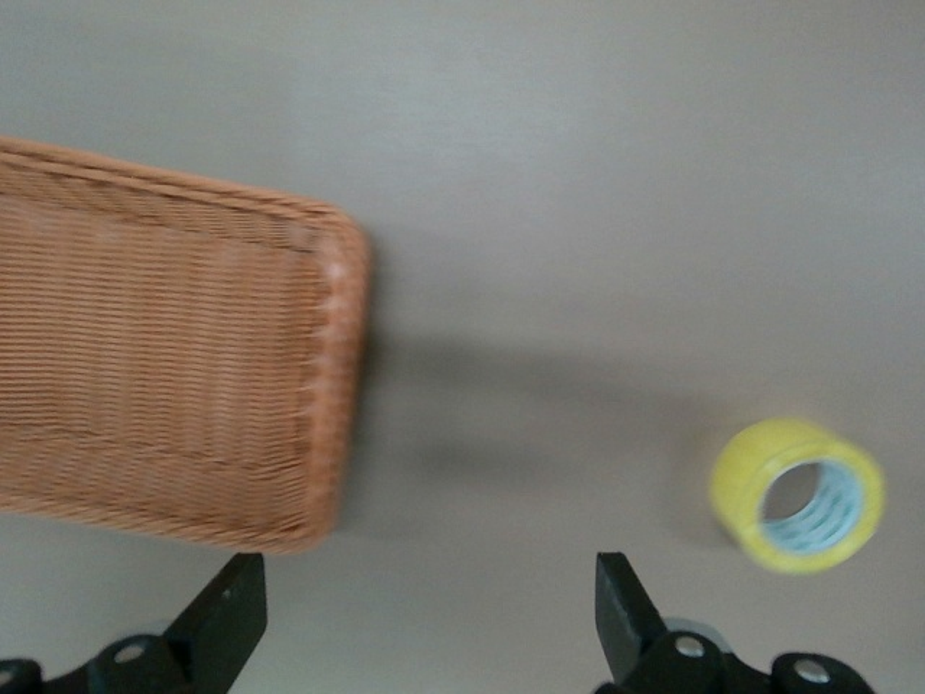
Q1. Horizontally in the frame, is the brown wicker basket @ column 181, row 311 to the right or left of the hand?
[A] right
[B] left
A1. B

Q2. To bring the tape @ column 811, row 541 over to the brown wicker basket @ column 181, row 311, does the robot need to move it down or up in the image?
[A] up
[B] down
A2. A

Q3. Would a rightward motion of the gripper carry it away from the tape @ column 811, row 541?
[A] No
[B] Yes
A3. A

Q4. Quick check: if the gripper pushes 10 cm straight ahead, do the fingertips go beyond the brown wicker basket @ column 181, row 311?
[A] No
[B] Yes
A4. A

